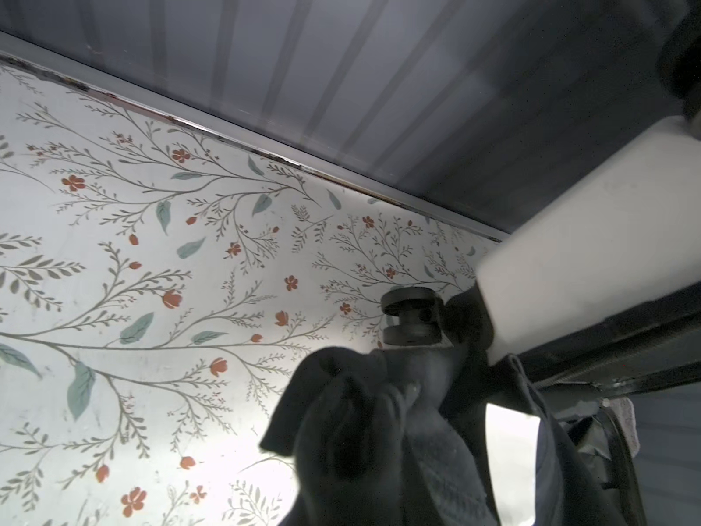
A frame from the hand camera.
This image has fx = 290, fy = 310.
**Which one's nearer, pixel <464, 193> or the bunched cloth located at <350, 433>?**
The bunched cloth located at <350, 433>, by the look of it.

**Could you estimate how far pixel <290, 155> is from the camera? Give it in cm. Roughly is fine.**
That's 40cm.

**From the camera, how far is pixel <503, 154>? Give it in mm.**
Its depth is about 412mm.

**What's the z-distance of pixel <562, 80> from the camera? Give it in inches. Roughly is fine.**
About 12in from the camera.

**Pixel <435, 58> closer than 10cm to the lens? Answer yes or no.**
no

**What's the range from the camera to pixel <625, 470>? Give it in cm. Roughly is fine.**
Roughly 39cm.

